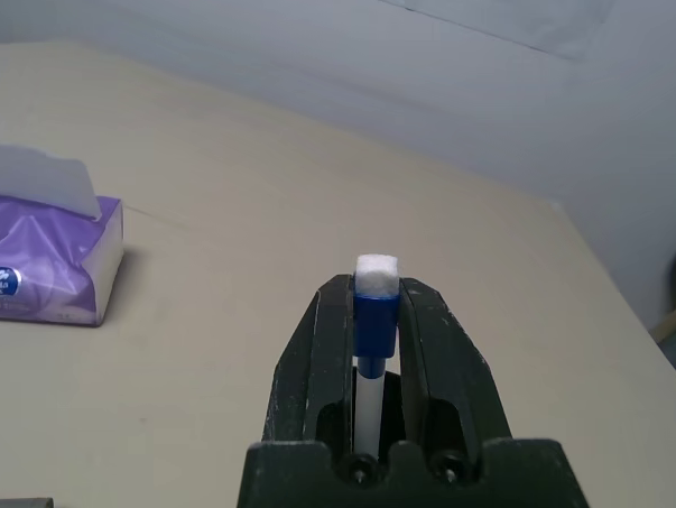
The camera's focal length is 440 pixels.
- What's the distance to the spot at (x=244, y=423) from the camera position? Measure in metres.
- Around 0.29 meters
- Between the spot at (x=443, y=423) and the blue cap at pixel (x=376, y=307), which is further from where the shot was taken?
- The blue cap at pixel (x=376, y=307)
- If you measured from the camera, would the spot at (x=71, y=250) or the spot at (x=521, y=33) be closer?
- The spot at (x=71, y=250)
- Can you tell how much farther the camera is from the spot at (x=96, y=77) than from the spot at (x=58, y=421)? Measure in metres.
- Around 0.56 meters
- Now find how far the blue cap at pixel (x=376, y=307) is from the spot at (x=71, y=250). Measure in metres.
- Around 0.26 meters
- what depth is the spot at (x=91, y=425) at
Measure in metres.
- Around 0.26 meters
